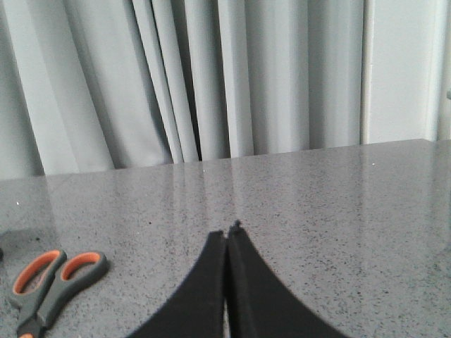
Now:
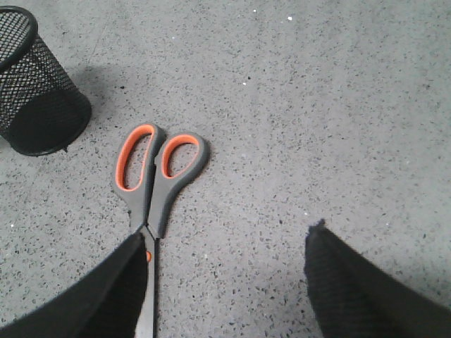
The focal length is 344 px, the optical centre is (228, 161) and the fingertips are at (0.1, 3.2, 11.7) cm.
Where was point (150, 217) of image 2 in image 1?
[41, 309]
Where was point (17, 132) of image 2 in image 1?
out of view
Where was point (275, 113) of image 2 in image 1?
[169, 238]
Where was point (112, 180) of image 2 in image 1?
[8, 295]
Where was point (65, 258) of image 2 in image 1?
out of view
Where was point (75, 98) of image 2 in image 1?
out of view
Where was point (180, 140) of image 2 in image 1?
[83, 258]
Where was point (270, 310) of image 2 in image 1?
out of view
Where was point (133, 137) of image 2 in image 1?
[38, 262]
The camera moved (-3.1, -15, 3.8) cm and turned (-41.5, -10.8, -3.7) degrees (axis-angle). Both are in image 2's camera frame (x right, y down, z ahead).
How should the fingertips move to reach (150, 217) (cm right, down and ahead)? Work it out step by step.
In image 1: (41, 309)
Lens distortion: small
With the camera's turn undone = (41, 309) rotated by (41.5, 10.8, 3.7) degrees = (123, 37)
Disparity in y = 37 − 217 = -180 px
Pixels from centre = 37 − 161 = -124 px
Depth = (focal length × move down − pixels from centre × move ahead) / disparity = (344 × (-15) − (-124) × 3.8) / (-180) = (-5160 − (-471.2)) / (-180) = -4688.8 / (-180) = 26.0 cm
Right of the camera = (x − centre x) × depth / focal length = (150 − 228) × 26.0 / 344 = -5.9 cm
Down from the camera = (y − centre y) × depth / focal length = (217 − 161) × 26.0 / 344 = 4.2 cm
Offset = (right, down, depth) − fingertips = (-5.9, 4.2, 26.0) − (0.1, 3.2, 11.7) = (-6.0, 1.0, 14.3) cm
Is that point where the fingertips would close? no
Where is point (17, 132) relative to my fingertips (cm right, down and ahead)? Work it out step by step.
In image 1: out of view, so can't triangulate
Depth by eye ≈ 29.7 cm
Right of the camera ≈ -17.9 cm
Down from the camera ≈ -2.5 cm
Offset = (right, down, depth) − fingertips = (-17.9, -2.5, 29.7) − (0.1, 3.2, 11.7) = (-18.0, -5.7, 18.0) cm
Is that point where the fingertips would close? no
